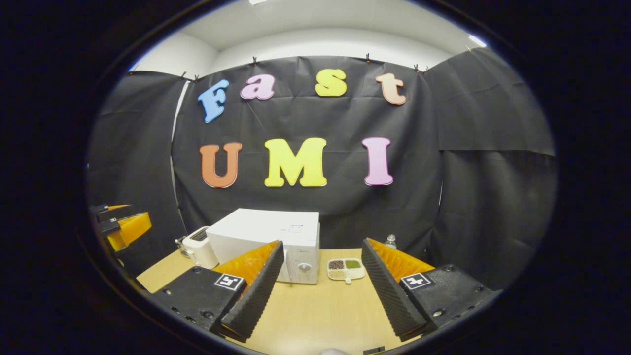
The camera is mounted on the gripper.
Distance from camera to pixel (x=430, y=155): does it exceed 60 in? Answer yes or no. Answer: No
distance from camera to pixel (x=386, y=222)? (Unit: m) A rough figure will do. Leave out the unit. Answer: 0.86
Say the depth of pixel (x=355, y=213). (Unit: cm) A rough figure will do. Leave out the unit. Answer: 86
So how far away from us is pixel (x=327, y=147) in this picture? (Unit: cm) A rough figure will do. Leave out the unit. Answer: 85
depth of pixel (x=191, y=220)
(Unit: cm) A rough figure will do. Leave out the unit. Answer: 88
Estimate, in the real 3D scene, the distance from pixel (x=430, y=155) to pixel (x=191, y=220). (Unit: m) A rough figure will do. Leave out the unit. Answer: 1.73
